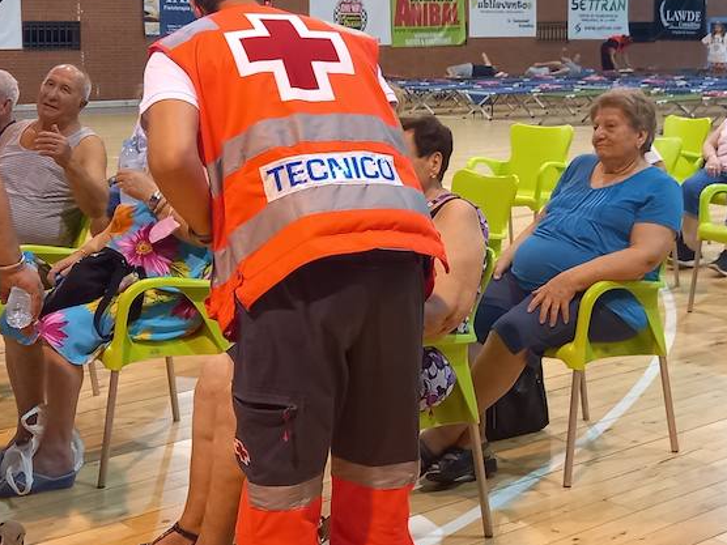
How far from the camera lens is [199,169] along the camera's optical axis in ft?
8.17

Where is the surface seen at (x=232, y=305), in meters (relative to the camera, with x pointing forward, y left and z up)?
(2.50, 0.26, -0.06)

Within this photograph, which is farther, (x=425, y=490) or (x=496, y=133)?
(x=496, y=133)

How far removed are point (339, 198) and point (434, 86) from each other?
17.8 metres

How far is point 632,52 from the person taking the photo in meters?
25.9

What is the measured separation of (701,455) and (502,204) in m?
1.32

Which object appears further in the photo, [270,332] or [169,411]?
[169,411]

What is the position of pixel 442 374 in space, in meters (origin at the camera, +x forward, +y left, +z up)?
(3.49, -0.22, -0.28)

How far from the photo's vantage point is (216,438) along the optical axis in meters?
3.23

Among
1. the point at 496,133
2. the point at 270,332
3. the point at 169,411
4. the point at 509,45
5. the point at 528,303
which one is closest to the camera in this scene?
the point at 270,332

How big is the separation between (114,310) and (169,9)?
17.5 metres

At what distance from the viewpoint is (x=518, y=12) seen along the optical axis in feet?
78.6

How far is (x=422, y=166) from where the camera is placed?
363cm

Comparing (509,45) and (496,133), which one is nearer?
(496,133)

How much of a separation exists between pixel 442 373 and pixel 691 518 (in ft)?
3.02

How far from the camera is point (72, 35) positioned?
766 inches

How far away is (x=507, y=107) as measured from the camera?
19.9 metres

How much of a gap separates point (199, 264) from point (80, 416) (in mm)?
1085

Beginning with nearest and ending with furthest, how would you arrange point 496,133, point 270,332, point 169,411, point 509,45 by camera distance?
point 270,332 < point 169,411 < point 496,133 < point 509,45

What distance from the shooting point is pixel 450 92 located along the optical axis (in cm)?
2009

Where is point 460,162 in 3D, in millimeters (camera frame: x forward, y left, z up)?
(12133, -953, 1075)

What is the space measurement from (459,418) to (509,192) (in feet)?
5.38

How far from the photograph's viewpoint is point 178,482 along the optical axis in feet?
13.6
